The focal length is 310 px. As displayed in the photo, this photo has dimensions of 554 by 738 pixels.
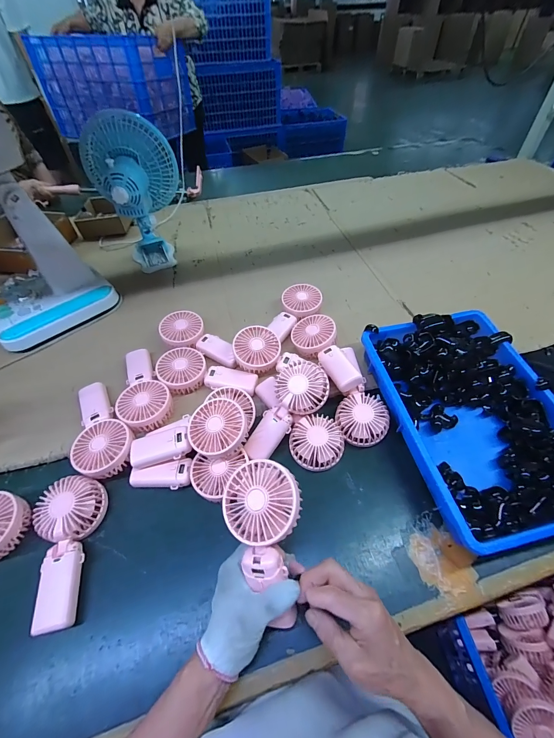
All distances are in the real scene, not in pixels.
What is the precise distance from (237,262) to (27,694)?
2.723 feet

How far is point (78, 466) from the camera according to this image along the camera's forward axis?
0.457m

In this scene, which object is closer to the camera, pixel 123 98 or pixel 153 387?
pixel 153 387

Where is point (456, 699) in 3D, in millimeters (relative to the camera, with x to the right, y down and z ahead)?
(165, 305, 285)

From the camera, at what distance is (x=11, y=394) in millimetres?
592

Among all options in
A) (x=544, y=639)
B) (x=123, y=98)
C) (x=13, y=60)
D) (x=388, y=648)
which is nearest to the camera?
(x=388, y=648)

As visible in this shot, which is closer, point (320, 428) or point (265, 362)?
point (320, 428)

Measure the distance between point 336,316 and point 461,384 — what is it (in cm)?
28.6

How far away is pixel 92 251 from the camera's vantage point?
2.848 ft

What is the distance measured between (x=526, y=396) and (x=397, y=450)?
0.227 m

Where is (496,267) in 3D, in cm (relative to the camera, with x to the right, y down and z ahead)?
(53.0, -24.6, 74.8)

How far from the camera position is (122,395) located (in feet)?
1.738

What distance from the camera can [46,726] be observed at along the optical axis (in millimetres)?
333

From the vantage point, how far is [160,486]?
18.56 inches

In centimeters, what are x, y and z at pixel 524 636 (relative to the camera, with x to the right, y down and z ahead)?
(51.7, 56.1, 64.8)

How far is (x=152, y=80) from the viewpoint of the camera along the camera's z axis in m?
1.434

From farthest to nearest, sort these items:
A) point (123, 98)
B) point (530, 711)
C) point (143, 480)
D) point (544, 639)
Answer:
point (123, 98) → point (544, 639) → point (530, 711) → point (143, 480)

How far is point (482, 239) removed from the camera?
0.837m

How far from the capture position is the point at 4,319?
634 millimetres

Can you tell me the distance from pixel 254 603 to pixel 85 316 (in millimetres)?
649

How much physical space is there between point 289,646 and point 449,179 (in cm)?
134.9

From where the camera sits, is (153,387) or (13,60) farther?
(13,60)

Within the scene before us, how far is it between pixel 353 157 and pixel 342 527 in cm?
158.9
